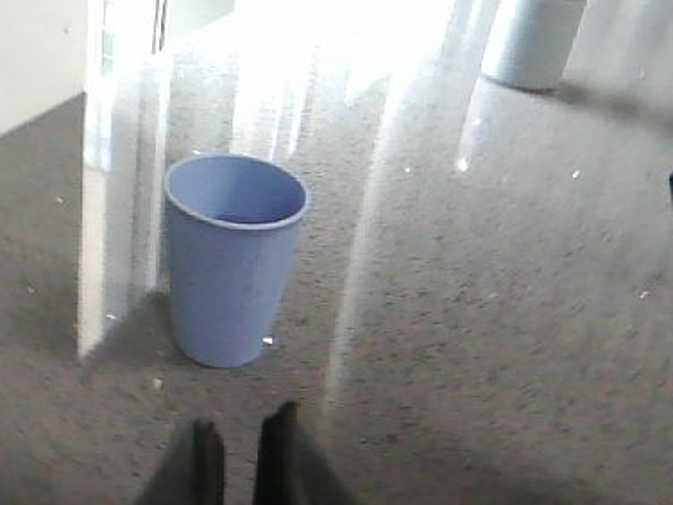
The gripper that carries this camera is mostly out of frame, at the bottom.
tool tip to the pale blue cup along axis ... 40 cm
